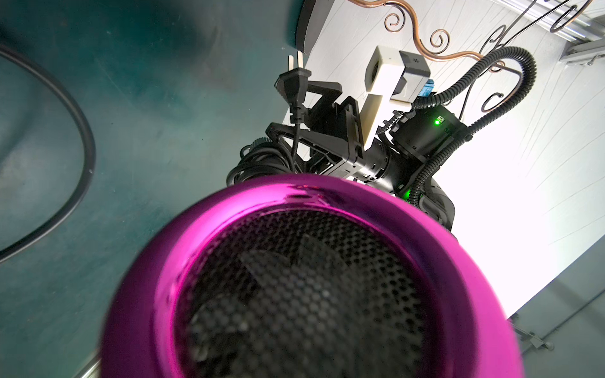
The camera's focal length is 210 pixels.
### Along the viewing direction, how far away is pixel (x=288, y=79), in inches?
Looks like 7.7 in.

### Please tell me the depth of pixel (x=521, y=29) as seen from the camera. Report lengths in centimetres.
Roughly 50.5 cm from the viewpoint.

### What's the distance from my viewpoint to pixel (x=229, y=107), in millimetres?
Roughly 271 mm.

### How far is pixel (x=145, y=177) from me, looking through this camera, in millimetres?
Estimated at 188 mm.

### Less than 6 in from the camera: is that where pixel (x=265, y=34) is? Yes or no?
No.

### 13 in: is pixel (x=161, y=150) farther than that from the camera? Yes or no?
No.

